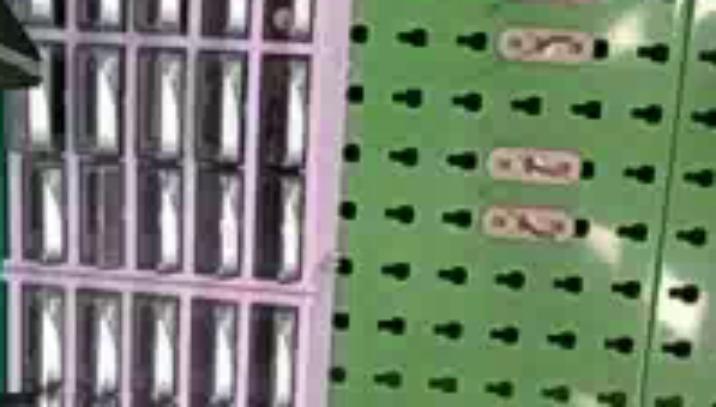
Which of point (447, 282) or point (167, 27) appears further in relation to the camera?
point (447, 282)

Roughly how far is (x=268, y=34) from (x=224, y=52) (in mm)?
35

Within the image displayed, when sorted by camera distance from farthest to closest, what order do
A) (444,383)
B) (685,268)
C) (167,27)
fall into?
(444,383)
(685,268)
(167,27)

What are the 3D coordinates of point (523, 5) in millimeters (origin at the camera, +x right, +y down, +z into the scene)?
(158, -188, 749)

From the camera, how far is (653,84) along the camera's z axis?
74.2 cm

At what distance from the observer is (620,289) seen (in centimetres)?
79.4

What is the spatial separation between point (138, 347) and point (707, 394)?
0.553 meters

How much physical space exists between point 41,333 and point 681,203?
593 mm

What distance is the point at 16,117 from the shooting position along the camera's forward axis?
0.591 m

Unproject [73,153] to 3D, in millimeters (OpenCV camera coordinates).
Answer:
(-221, -39, 608)

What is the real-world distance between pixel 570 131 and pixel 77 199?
45.3 centimetres

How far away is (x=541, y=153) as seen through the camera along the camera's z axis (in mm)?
756

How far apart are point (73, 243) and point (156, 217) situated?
0.223ft

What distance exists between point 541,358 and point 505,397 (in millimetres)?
56

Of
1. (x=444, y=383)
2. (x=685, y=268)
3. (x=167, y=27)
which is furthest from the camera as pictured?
(x=444, y=383)

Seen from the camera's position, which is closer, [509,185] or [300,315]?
[300,315]

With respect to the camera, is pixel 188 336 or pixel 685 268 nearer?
pixel 188 336

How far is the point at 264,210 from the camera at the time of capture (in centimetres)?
61.2

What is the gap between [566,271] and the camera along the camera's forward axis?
0.766 meters

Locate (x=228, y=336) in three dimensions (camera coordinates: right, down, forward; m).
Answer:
(-0.102, 0.106, 0.610)

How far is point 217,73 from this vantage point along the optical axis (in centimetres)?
60.2

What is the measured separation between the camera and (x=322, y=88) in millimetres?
608

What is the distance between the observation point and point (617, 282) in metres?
0.764
